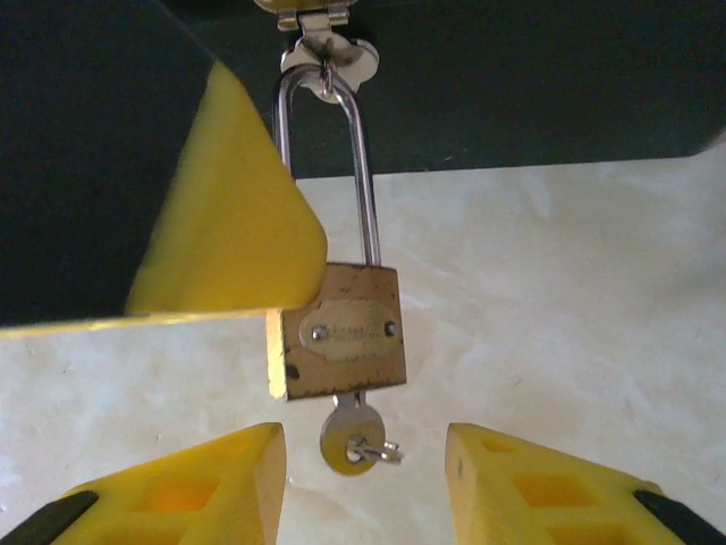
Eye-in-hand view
the small brass padlock seen at (338, 332) depth (from camera) ... 85 mm
the key seen at (349, 437) distance from the point at (470, 379) ... 59 mm
distance from the small brass padlock seen at (338, 332) to the point at (15, 194) ... 57 mm
camera depth of the key seen at (349, 437) ... 85 mm
the point at (535, 261) distance to camera ... 142 mm
measured distance the point at (535, 261) to the point at (271, 190) ... 102 mm
the point at (399, 492) range from camera ... 125 mm
